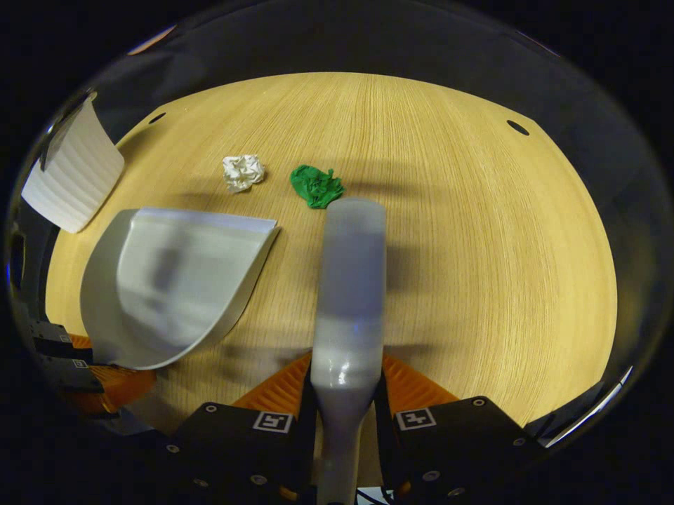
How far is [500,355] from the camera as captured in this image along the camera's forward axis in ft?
0.404

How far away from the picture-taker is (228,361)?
13.4 centimetres

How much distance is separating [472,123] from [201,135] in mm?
385

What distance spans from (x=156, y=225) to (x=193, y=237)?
64 mm

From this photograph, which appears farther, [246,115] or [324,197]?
[246,115]

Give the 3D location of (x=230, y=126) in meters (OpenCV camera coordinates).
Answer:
(-0.144, -0.196, 0.235)

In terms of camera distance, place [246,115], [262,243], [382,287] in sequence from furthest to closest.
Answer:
[246,115]
[262,243]
[382,287]

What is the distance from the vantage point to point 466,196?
17.7 cm

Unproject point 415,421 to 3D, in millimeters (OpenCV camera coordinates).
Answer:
(30, 73, 58)

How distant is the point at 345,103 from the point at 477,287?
291 millimetres

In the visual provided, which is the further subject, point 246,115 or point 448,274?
point 246,115

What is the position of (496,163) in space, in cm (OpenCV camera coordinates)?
(18.5, -12.0, 19.3)

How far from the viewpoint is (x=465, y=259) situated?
155 millimetres

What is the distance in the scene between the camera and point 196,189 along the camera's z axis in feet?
0.640

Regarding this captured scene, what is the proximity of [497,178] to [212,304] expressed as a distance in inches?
11.98

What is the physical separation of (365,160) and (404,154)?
0.041 meters

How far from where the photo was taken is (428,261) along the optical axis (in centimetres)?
15.5

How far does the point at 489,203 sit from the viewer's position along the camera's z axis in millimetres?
173

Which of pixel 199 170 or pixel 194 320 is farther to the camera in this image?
pixel 199 170

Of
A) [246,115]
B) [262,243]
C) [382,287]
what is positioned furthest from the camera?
[246,115]

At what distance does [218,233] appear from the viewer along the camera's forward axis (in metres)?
0.174

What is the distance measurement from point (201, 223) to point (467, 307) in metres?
0.236

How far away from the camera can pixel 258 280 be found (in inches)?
6.19
